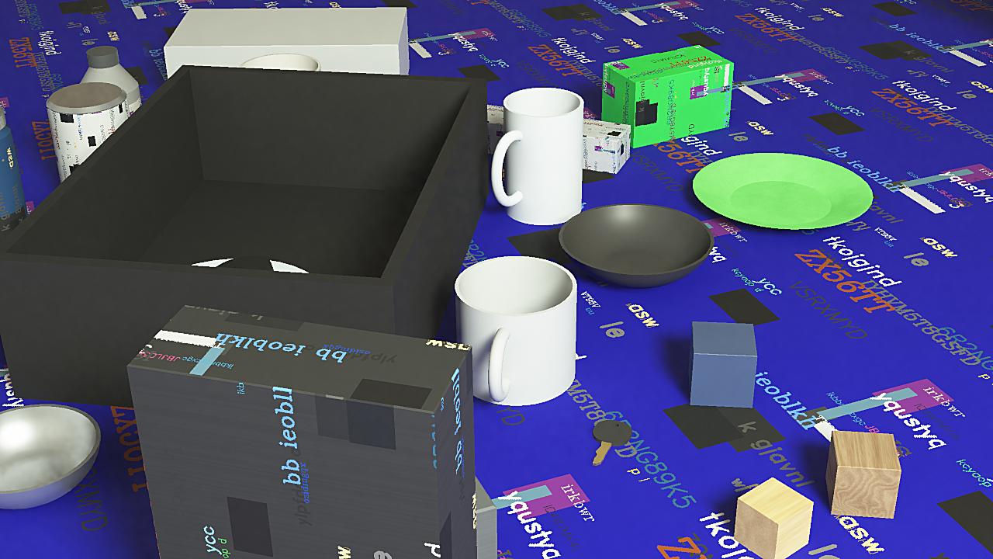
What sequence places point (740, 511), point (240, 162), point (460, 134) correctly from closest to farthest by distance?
point (740, 511)
point (460, 134)
point (240, 162)

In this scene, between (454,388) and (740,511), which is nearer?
(454,388)

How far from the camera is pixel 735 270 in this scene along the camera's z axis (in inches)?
46.37

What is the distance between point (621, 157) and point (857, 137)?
0.269 metres

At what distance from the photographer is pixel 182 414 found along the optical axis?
0.657 m

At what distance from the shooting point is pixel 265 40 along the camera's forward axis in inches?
58.81

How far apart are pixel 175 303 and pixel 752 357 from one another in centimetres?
41.7

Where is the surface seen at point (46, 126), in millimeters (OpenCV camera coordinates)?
(-499, -170, 1483)

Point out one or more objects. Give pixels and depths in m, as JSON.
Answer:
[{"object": "box", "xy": [668, 94], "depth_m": 1.400}, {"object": "block", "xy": [773, 520], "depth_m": 0.830}]

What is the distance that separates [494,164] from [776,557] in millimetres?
493

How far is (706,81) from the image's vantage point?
1.416 meters

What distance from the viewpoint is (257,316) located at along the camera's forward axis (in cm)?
69.0

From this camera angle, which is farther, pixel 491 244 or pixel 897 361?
pixel 491 244

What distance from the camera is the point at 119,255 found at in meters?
1.162

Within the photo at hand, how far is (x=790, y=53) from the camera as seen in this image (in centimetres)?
166.0

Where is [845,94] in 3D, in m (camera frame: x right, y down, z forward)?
(0.401, -0.213, 1.538)

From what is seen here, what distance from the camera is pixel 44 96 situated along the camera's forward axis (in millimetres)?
1561

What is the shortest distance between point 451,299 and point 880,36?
2.762ft
